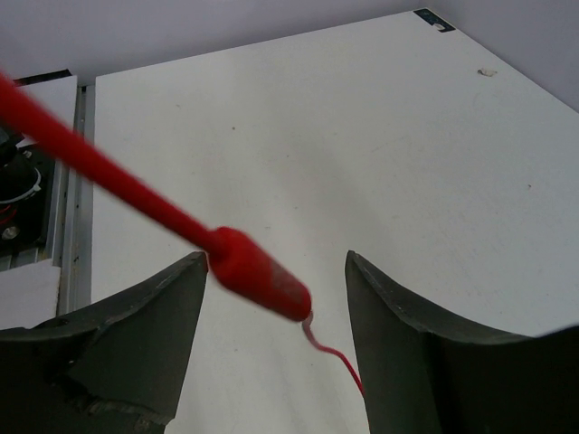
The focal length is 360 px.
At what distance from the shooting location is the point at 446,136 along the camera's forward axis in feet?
1.654

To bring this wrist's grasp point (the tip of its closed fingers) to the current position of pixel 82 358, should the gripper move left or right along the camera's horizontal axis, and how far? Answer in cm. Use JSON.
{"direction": "left", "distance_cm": 3.0}

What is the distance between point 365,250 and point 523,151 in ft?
0.917

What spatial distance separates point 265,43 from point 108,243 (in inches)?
19.80

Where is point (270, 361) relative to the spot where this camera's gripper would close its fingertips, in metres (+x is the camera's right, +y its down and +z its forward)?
(-0.012, 0.111, 0.176)

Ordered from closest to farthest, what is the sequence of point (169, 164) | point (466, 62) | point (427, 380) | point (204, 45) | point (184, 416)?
point (427, 380) → point (184, 416) → point (169, 164) → point (466, 62) → point (204, 45)

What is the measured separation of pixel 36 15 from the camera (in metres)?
0.589

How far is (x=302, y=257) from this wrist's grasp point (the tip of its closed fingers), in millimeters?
245

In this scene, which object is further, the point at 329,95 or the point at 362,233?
the point at 329,95

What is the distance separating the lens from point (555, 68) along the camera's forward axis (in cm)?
53.9

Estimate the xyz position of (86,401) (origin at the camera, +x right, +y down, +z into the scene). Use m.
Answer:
(-0.038, 0.033, 0.065)

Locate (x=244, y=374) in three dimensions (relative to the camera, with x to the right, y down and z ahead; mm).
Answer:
(-41, 138, 319)

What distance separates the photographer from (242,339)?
0.339 meters

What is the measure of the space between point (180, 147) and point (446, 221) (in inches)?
14.78

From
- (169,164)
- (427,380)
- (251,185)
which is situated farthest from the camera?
(169,164)

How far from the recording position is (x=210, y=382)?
0.316 m

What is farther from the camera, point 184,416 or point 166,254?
point 166,254

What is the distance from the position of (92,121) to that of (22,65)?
0.674 ft

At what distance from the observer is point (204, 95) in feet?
1.965

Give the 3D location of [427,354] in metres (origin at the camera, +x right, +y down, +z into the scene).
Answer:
(0.024, 0.023, 0.062)

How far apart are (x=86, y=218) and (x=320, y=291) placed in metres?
0.313

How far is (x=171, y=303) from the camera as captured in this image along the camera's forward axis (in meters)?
0.105

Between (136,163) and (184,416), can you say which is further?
(136,163)

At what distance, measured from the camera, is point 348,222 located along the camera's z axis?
16.48 inches

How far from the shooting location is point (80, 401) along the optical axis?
0.064m

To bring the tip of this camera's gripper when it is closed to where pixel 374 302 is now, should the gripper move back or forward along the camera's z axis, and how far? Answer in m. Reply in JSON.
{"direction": "back", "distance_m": 0.050}

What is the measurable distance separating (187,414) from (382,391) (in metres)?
0.265
